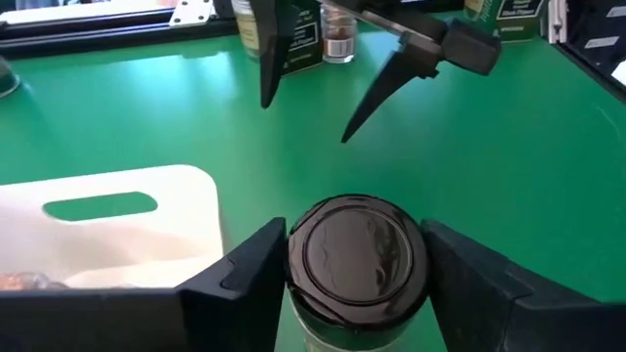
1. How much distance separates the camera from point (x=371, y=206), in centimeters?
9.8 cm
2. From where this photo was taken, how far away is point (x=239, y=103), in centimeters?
31.7 cm
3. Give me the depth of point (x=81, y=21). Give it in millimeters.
438 mm
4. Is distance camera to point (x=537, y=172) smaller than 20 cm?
No
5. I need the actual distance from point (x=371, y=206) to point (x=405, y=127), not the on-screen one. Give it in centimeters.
19.7 cm
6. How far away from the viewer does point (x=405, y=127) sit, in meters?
0.277 m
